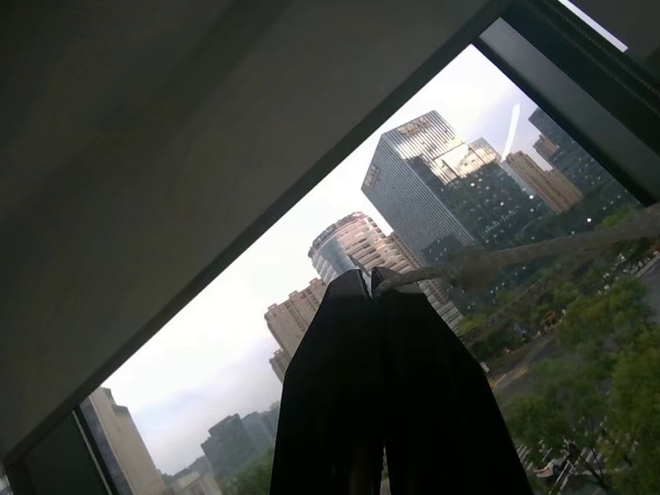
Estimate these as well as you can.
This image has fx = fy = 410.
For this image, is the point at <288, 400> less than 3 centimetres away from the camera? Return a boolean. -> False
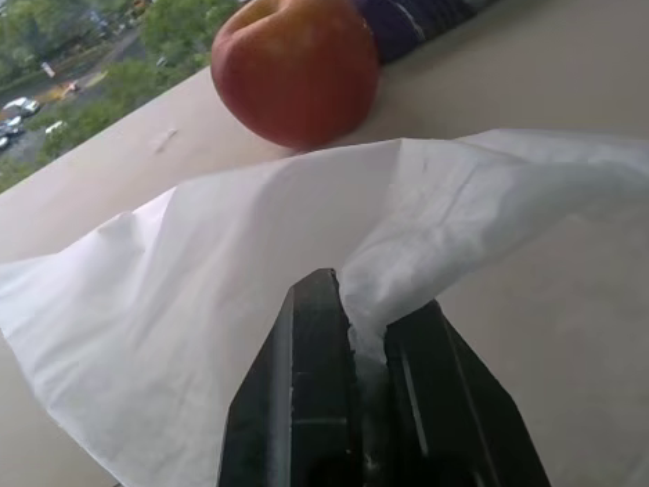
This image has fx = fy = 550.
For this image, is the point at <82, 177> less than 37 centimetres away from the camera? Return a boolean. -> False
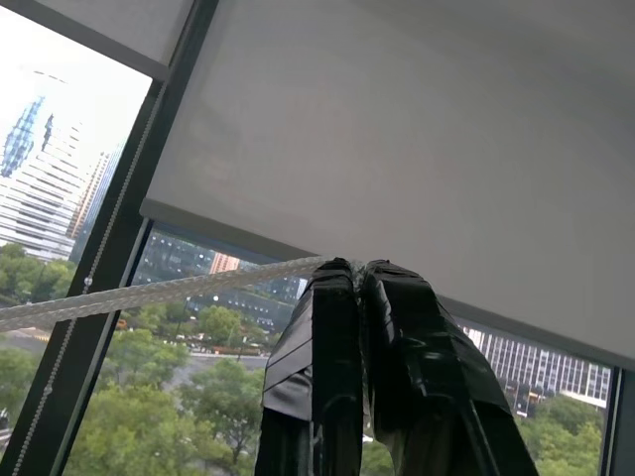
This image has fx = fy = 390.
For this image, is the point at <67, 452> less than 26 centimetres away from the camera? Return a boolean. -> False
